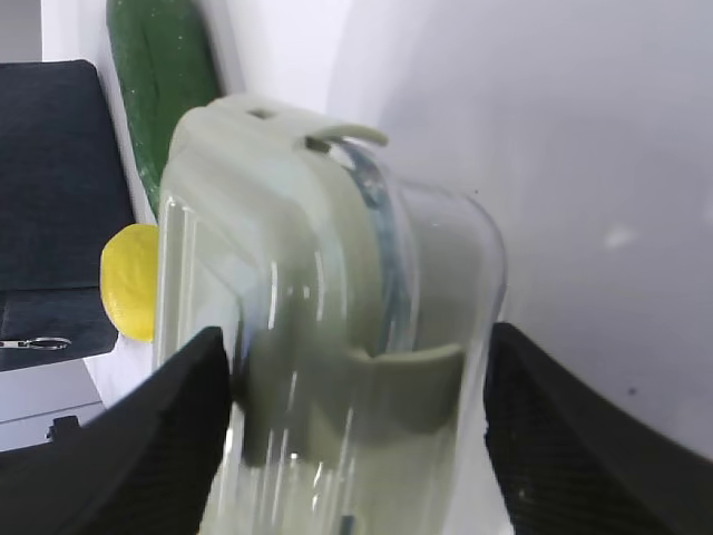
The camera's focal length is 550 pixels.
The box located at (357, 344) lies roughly 0.03 m from the fingertips.
